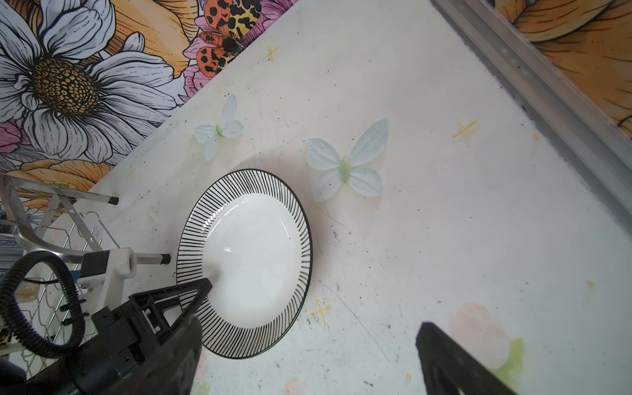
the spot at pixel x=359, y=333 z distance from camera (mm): 232
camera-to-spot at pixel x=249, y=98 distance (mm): 387
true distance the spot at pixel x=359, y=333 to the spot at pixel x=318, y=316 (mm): 49
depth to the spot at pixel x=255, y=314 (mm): 280
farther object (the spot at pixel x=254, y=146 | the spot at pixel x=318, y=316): spot at pixel x=254, y=146
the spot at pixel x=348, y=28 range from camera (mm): 324
